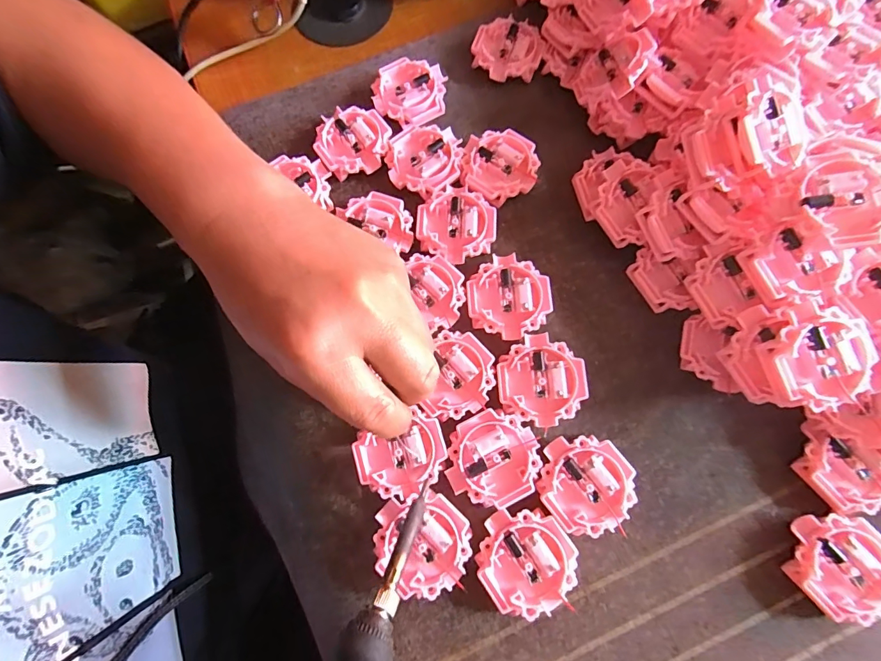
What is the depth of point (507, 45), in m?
0.314
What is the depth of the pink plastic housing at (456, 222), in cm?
28.4
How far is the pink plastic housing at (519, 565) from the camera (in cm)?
23.4
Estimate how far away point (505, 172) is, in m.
0.287
